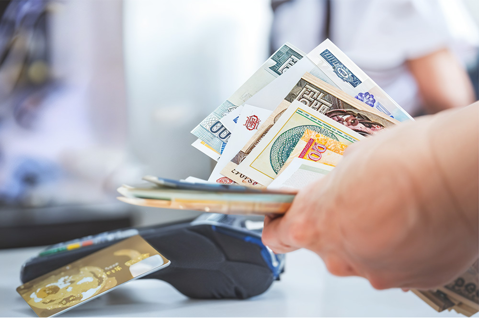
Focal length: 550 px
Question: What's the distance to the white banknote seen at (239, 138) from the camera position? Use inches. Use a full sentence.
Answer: The white banknote seen at (239, 138) is at a depth of 14.0 in.

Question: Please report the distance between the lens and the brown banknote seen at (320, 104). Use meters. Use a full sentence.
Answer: The brown banknote seen at (320, 104) lies at roughly 0.361 m from the camera.

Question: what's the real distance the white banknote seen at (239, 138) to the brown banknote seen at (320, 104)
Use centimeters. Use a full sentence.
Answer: distance from the white banknote seen at (239, 138) to the brown banknote seen at (320, 104) is roughly 5.8 cm

